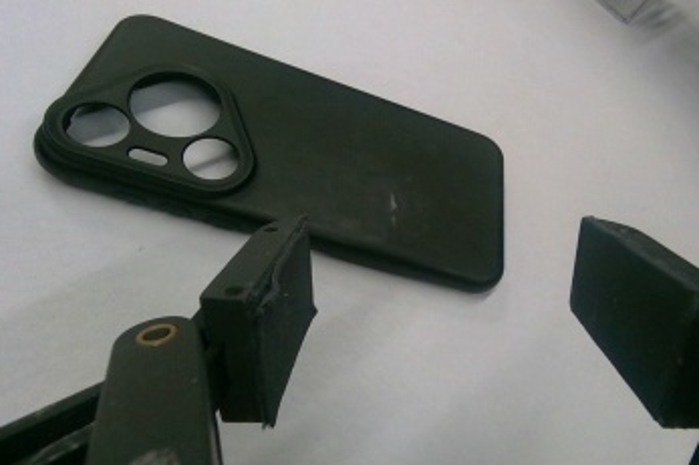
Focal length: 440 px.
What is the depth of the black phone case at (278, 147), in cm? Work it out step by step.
Real span ≈ 16.3 cm
Endpoints: (71, 88), (502, 211)
Apparent span = √((502 - 71)² + (211 - 88)²) = 448 px
Distance = focal length · real span / apparent span = 440 · 16.3 / 448 = 16.0 cm
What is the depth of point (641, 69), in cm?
30.1
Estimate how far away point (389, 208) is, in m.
0.166
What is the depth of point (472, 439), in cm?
14.8
